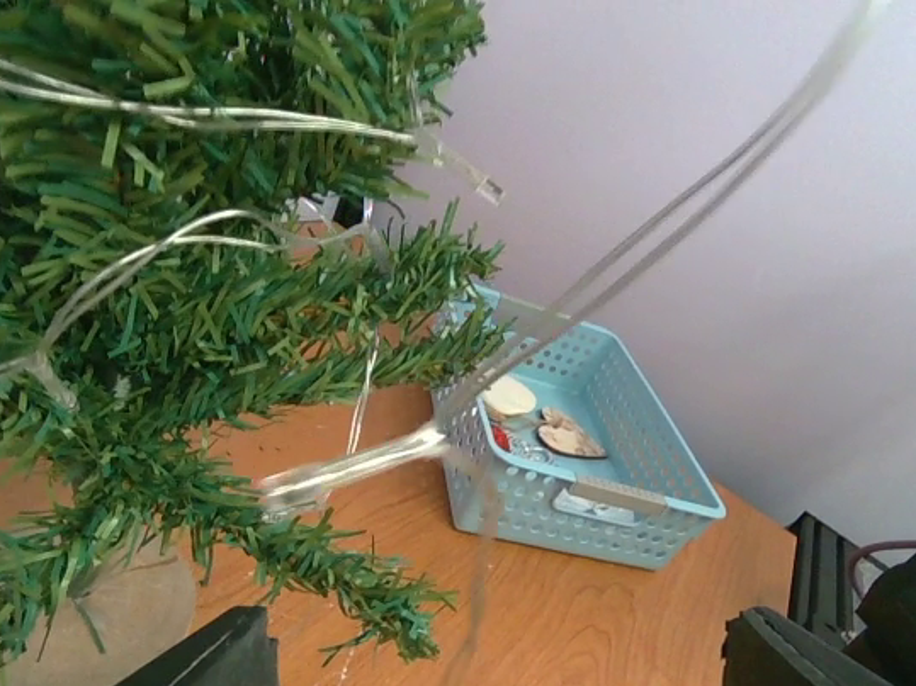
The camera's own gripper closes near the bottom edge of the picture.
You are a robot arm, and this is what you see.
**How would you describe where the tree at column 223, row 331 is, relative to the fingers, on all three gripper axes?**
Travel 8.7 cm to the left, 0.7 cm up and 12.5 cm forward.

